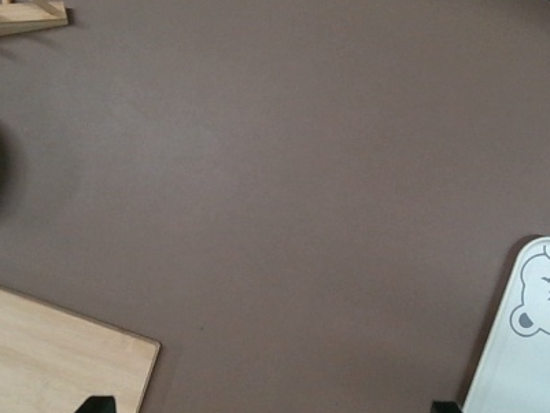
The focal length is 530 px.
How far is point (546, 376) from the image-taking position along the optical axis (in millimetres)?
548

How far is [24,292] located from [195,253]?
19.2 centimetres

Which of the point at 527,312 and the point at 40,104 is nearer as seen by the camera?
the point at 527,312

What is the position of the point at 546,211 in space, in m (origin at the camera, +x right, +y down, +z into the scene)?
(0.294, 0.006, 0.557)

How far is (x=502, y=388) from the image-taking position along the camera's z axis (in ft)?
1.805

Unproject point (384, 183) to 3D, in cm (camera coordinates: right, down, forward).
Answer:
(11.9, -2.5, 56.9)

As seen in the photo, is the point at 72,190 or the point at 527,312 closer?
the point at 527,312

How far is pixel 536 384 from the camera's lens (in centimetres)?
54.8

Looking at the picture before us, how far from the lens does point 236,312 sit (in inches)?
22.62

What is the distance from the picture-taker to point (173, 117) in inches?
23.02

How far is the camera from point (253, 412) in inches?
22.45

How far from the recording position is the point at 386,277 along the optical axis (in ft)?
1.858

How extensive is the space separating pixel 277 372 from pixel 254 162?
0.749 ft

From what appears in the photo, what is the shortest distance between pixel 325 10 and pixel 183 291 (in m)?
0.340

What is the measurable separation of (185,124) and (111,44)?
0.386 ft

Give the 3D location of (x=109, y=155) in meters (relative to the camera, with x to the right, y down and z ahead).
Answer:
(-0.178, -0.054, 0.588)

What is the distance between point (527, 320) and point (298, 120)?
0.328 metres

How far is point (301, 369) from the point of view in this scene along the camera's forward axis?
56.9cm

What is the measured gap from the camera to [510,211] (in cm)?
55.9

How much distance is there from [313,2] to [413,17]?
0.109 metres
